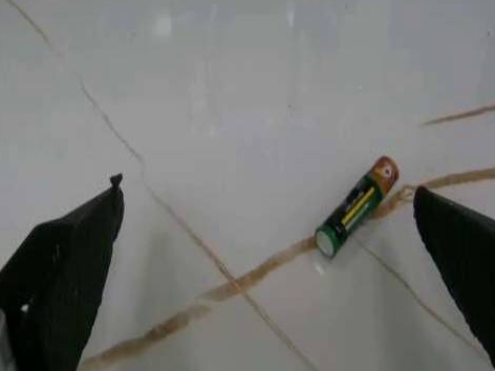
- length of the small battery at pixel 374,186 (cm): 4.2
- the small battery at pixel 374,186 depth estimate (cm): 13.0
